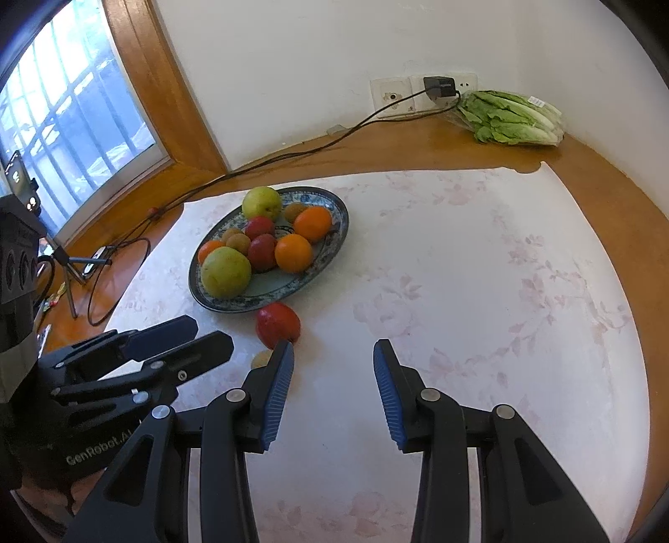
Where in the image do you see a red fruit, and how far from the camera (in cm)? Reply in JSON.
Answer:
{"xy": [278, 325], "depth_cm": 16.7}

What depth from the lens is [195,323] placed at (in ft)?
0.534

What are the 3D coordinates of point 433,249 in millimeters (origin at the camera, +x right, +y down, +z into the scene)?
(82, -26, 209)

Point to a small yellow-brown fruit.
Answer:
[262,358]

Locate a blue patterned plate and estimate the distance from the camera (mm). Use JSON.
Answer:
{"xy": [335, 234], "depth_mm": 235}

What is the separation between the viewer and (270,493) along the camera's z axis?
0.117 m

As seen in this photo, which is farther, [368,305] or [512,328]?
[368,305]

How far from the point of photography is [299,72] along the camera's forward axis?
1.206ft

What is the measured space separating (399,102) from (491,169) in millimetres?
291

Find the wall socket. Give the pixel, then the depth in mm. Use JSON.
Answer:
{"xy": [393, 98], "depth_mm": 429}

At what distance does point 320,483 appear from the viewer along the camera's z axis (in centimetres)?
11.9

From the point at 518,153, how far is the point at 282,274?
0.393 metres

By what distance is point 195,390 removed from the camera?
0.175m

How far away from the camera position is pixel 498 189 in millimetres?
238

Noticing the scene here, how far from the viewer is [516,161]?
0.928 feet

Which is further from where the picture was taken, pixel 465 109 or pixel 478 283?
pixel 465 109

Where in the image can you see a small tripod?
(71, 267)

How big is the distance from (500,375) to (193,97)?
1.939 feet

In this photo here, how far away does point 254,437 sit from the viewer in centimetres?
6.2

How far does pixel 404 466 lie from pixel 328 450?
47 mm

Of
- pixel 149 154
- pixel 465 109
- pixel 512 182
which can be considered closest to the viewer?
pixel 512 182

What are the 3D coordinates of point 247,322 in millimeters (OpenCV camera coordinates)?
(-76, 36, 207)
